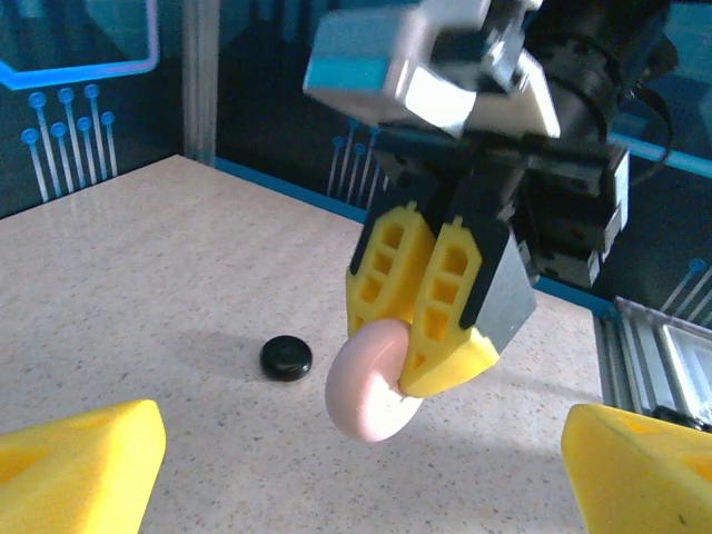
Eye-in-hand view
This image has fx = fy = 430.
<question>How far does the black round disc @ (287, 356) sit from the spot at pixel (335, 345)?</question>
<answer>approximately 6.6 cm</answer>
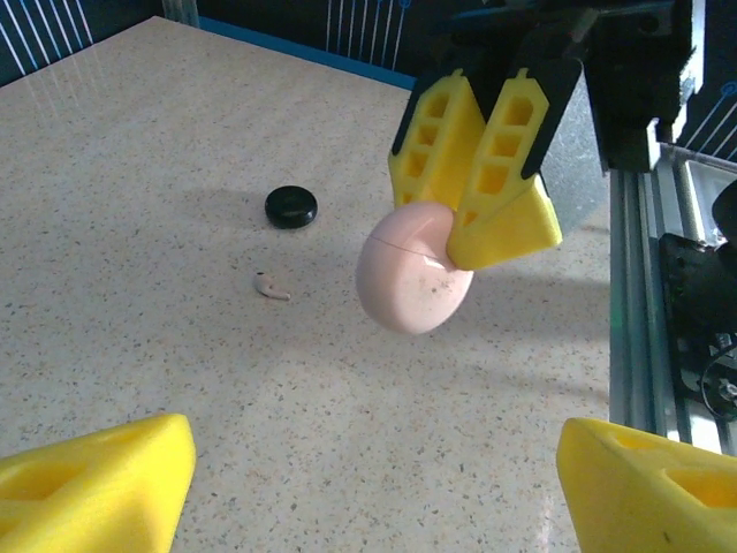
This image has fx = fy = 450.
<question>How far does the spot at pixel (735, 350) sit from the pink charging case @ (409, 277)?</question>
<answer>approximately 38.3 cm</answer>
